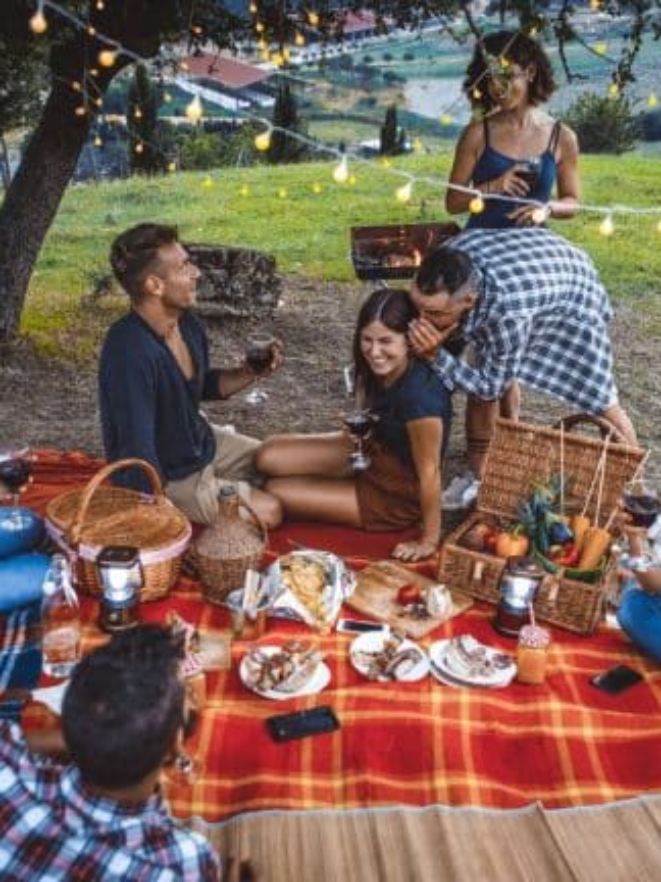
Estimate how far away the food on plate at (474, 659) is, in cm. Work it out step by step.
Endpoints: (444, 648), (511, 679)
True size ≈ 29.9 cm
Apparent size = √((511 - 444)² + (679 - 648)²) = 74 px
Focal length ≈ 850 px
Depth = focal length × true size / apparent size = 850 × 29.9 / 74 = 343.4 cm
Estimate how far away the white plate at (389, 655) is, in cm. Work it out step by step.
Endpoints: (348, 654), (429, 657)
True size ≈ 33.2 cm
Apparent size = √((429 - 348)² + (657 - 654)²) = 81 px
Depth = focal length × true size / apparent size = 850 × 33.2 / 81 = 348.4 cm
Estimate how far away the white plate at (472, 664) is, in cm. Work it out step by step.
Endpoints: (429, 658), (515, 663)
True size ≈ 34.5 cm
Apparent size = √((515 - 429)² + (663 - 658)²) = 86 px
Depth = focal length × true size / apparent size = 850 × 34.5 / 86 = 341.0 cm
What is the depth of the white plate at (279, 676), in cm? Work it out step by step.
Endpoints: (238, 673), (331, 673)
True size ≈ 36.2 cm
Apparent size = 331 - 238 = 93 px
Depth = focal length × true size / apparent size = 850 × 36.2 / 93 = 330.9 cm
